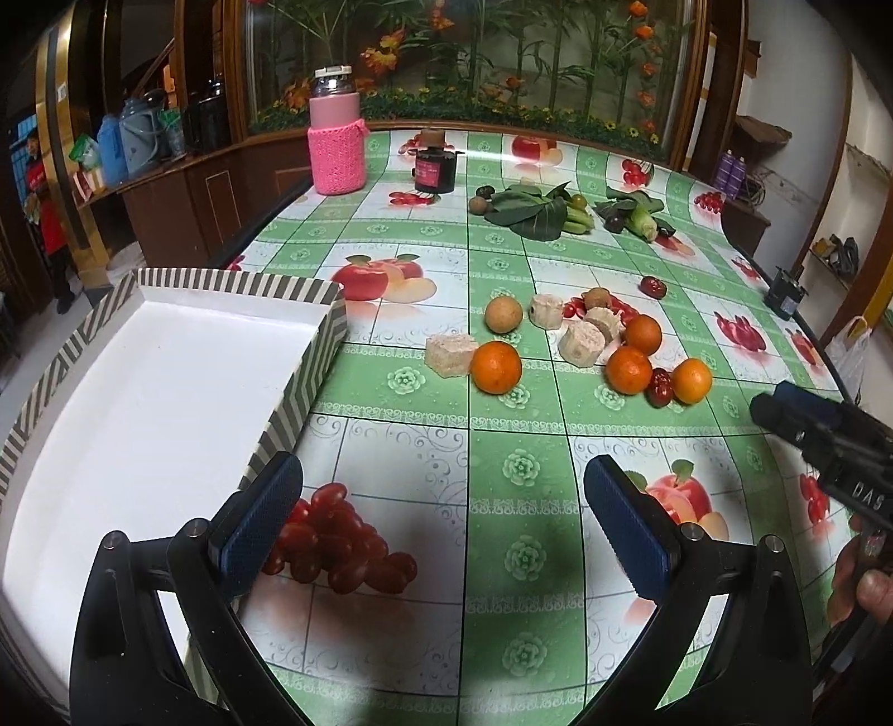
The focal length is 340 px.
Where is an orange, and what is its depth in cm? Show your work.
Location: (494, 371)
Endpoints: (489, 393), (502, 342)
Apparent size = √((502 − 489)² + (393 − 342)²) = 53 px
True size ≈ 3.1 cm
Depth = focal length × true size / apparent size = 340 × 3.1 / 53 = 19.9 cm
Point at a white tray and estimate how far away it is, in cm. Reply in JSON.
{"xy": [215, 334], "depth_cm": 21.4}
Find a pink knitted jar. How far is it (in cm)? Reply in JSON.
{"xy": [336, 149], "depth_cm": 37.3}
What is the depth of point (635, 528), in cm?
7.2
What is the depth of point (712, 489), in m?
0.161
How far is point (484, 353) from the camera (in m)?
0.197
